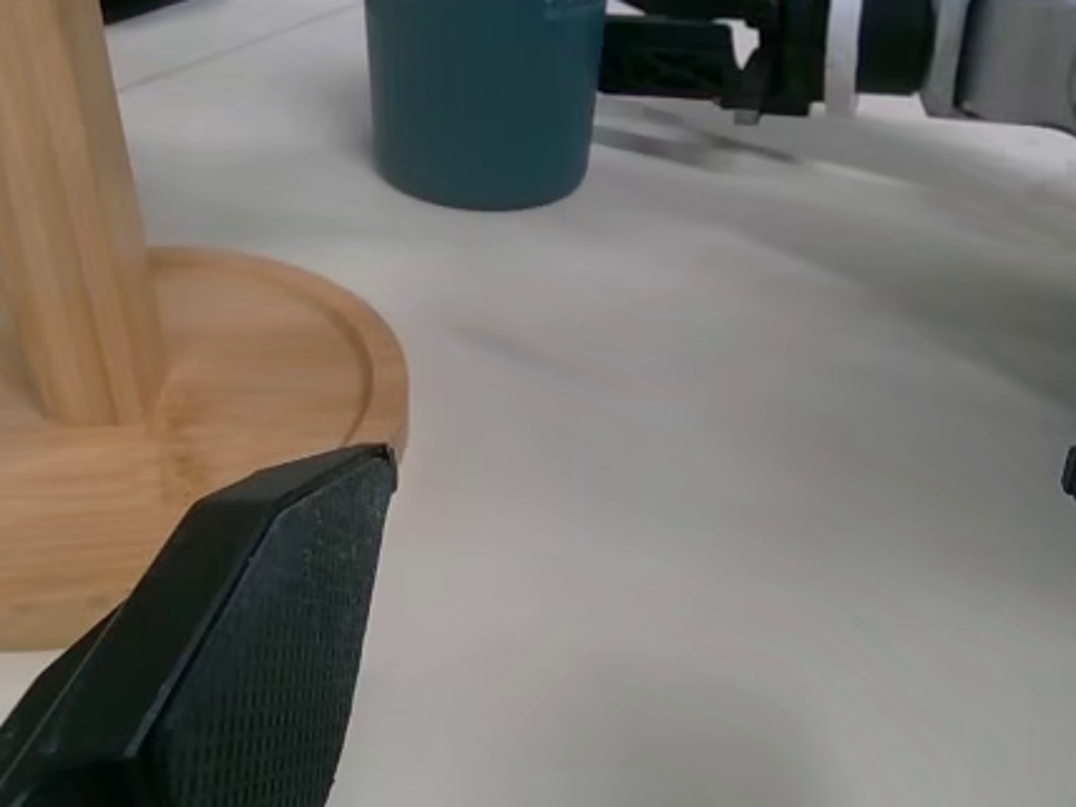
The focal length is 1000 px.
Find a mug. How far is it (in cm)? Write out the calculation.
Location: (478, 33)
Edges: (368, 30), (602, 30)
Apparent span = 602 − 368 = 234 px
Real span ≈ 7.3 cm
Depth = focal length × real span ÷ apparent span = 1000 × 7.3 ÷ 234 = 31.2 cm
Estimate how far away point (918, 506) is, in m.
0.24
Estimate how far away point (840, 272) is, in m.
0.33
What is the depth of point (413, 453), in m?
0.23
